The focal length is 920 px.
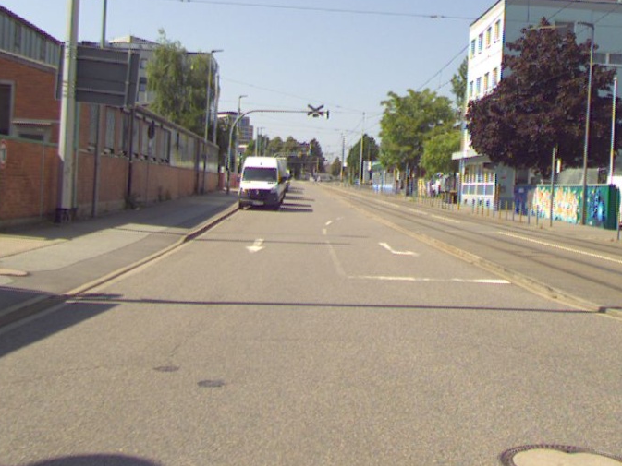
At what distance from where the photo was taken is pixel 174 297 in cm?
1197

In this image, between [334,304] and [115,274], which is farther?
[115,274]

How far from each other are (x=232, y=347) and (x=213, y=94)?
6962 centimetres

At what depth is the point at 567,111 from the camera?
52.5 meters

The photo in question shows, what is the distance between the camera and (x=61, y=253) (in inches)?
646

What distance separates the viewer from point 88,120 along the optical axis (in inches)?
1085

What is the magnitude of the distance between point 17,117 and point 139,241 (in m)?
7.82

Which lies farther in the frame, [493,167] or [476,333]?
[493,167]

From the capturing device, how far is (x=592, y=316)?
10.9 m

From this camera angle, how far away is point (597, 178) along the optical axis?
44.5 metres

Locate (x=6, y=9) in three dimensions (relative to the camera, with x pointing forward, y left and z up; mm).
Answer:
(38271, 12726, 9050)

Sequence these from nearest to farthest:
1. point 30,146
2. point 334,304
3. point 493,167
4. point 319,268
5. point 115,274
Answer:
point 334,304, point 115,274, point 319,268, point 30,146, point 493,167

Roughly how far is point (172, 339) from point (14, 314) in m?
2.05

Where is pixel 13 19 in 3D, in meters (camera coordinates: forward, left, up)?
(39.23, 12.77, 8.84)

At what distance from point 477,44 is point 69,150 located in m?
53.4

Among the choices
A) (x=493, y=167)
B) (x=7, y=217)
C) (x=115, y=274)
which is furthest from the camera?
(x=493, y=167)

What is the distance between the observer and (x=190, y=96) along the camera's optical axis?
74.9 metres

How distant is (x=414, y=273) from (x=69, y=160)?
11.2 metres

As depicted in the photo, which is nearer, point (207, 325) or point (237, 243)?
point (207, 325)

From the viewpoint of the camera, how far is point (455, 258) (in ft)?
65.0

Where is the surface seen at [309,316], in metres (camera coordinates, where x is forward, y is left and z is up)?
(10.50, 0.01, -0.90)

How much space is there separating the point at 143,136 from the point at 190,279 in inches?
963

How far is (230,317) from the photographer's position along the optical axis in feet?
33.6
